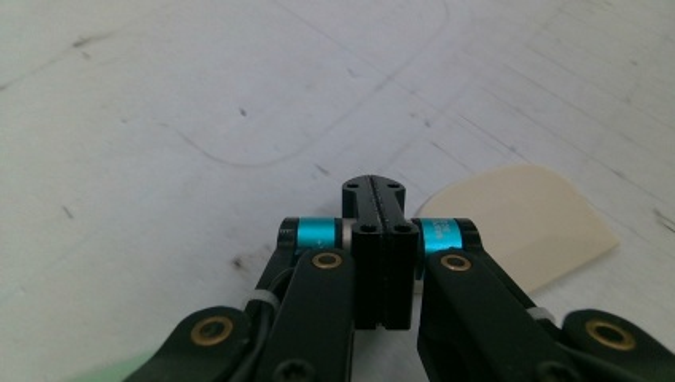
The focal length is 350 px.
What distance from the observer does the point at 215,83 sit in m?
0.14

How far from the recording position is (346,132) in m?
0.13

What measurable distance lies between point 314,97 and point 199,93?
45mm

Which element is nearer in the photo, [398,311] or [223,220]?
[398,311]

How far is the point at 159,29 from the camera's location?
0.495ft

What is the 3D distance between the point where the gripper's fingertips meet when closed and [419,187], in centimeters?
2.3

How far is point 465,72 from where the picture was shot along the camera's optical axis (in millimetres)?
150

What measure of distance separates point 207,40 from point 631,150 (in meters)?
0.18

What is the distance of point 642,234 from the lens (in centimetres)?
11.9

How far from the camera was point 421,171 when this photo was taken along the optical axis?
0.12 m

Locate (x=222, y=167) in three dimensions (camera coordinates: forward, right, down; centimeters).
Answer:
(12.0, -4.0, -0.8)

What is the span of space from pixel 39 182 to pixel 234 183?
64mm

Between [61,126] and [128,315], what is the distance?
7.7cm

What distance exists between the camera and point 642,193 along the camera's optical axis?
0.13 m

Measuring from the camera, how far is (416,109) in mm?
138

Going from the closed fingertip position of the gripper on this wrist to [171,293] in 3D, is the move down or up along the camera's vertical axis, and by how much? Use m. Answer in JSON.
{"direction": "down", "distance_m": 0.022}

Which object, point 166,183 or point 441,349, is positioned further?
point 166,183

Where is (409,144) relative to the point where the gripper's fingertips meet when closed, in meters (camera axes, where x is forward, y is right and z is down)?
(0.016, 0.018, -0.025)

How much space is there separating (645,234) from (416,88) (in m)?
0.10

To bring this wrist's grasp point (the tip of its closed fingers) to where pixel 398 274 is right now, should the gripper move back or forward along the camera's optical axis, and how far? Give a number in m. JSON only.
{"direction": "back", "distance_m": 0.037}

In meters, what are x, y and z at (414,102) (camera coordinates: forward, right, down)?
(0.140, 0.031, -0.036)

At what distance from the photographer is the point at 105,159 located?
0.388ft

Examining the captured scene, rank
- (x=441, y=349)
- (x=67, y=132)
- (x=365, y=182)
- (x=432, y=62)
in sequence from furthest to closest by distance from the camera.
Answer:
(x=432, y=62) > (x=67, y=132) > (x=365, y=182) > (x=441, y=349)

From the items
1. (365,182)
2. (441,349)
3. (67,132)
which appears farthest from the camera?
(67,132)

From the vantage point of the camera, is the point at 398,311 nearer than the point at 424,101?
Yes

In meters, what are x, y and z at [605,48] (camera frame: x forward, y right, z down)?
(0.164, 0.128, -0.068)

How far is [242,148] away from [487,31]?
0.425ft
